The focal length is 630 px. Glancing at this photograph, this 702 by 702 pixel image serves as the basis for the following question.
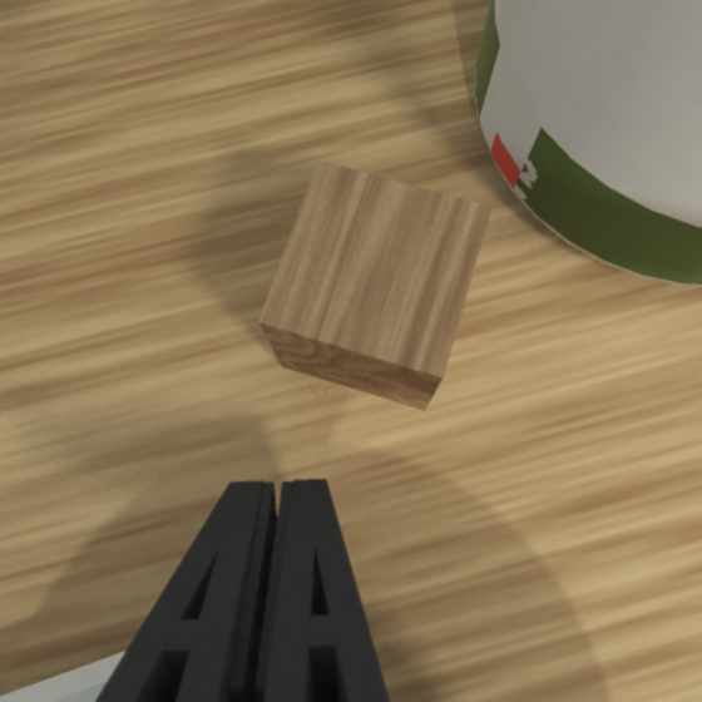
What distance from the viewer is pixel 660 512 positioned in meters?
0.098

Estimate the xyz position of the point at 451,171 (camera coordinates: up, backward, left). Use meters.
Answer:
(0.032, -0.114, -0.018)

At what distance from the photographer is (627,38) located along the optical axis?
6.8 centimetres

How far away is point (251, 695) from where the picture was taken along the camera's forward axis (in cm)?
6.2

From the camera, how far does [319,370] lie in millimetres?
98

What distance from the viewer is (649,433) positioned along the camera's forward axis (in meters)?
0.101

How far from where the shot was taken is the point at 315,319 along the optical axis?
8.1 cm

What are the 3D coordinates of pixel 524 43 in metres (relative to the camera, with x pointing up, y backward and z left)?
(0.042, -0.085, -0.023)

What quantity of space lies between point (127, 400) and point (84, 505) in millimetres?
18

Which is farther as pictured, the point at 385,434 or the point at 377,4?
the point at 377,4

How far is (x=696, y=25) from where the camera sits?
6.1cm

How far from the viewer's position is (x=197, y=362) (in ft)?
0.345

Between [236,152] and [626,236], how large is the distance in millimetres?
69

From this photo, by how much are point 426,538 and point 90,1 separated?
0.120m
